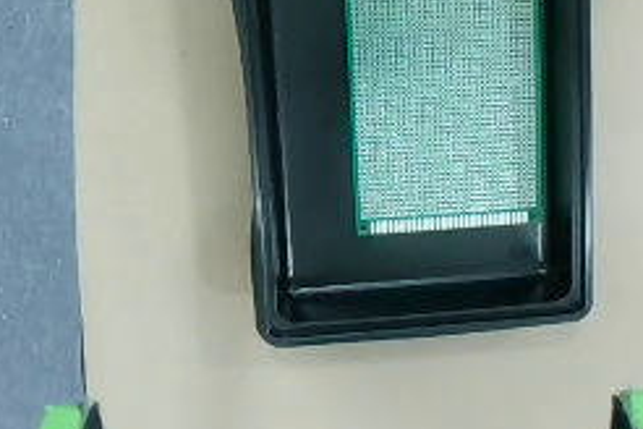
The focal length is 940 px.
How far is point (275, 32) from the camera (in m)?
0.376
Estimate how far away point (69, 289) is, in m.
1.308
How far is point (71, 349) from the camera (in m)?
1.326
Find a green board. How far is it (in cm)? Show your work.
Pixel: (443, 87)
Edge pixels: (351, 92), (539, 85)
Apparent size = sqrt((539 - 351)**2 + (92 - 85)**2) = 188 px
True size ~ 7.9 cm
Depth = focal length * true size / apparent size = 940 * 7.9 / 188 = 39.5 cm
